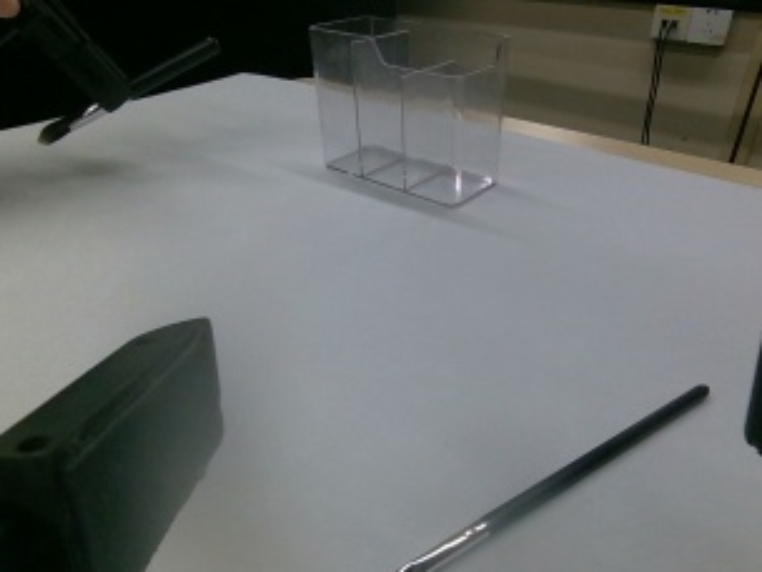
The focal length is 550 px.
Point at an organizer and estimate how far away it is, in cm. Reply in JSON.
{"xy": [409, 76], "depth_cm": 33.3}
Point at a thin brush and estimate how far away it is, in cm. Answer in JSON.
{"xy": [532, 500], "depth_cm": 18.3}
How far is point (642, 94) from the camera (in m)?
1.41
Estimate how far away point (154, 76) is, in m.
0.39
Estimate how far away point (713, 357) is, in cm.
24.3
